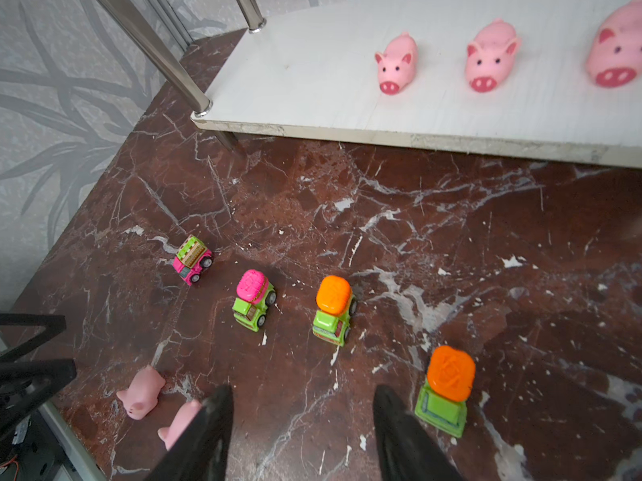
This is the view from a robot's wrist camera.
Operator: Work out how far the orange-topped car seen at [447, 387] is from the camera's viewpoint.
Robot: About 17.8 cm.
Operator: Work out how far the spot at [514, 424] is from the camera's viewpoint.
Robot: About 18.9 cm.
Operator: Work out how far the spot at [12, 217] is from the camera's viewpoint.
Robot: About 48.6 cm.
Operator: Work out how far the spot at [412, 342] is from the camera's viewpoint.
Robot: About 22.7 cm.
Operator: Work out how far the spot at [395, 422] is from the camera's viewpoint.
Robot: About 7.6 cm.
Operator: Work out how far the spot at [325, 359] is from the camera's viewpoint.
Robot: About 24.3 cm.
